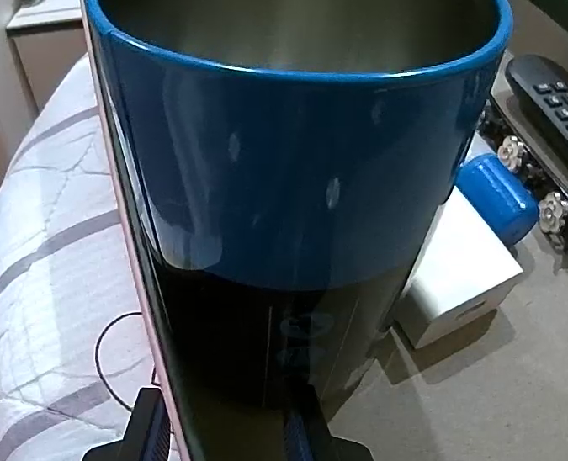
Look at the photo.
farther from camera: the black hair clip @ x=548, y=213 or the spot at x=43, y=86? the spot at x=43, y=86
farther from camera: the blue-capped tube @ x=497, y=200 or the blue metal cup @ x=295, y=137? the blue-capped tube
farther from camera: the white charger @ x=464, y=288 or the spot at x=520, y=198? the spot at x=520, y=198
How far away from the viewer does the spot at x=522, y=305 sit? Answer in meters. about 0.17 m
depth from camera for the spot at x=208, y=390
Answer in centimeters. about 14 cm
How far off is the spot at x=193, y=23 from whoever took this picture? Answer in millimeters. about 100 mm
